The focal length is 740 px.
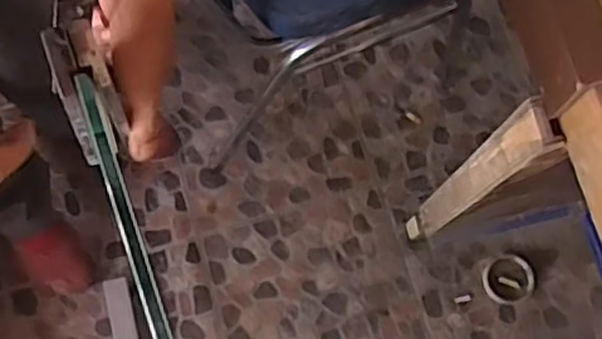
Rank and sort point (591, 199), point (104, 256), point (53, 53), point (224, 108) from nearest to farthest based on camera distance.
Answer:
point (53, 53), point (591, 199), point (104, 256), point (224, 108)

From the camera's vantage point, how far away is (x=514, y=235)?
1334mm

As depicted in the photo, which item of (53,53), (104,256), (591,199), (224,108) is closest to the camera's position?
(53,53)

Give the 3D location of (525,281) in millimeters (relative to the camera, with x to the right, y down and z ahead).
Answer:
(390, 195, 1295)

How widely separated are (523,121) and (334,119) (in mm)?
705

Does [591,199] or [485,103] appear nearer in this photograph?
[591,199]

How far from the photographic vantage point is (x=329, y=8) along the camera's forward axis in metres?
0.942

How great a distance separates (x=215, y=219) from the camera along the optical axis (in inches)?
51.91

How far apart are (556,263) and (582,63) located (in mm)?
820

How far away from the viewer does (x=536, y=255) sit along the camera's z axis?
1345mm

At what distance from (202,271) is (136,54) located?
2.633 feet

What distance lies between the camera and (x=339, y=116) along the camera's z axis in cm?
138.3

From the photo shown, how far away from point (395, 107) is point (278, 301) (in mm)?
420

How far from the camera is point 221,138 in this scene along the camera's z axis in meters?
1.361

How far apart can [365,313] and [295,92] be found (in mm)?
418

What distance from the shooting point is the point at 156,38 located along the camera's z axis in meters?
0.532

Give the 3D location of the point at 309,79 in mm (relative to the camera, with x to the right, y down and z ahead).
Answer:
(16, -168, 1376)

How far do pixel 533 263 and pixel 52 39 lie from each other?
1.057m

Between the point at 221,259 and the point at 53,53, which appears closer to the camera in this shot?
the point at 53,53

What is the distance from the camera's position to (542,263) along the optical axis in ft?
4.371

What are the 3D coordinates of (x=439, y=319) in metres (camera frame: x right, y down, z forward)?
(0.238, 0.258, 1.290)

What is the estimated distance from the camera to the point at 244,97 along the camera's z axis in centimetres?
140.2

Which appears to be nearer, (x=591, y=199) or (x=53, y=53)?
(x=53, y=53)
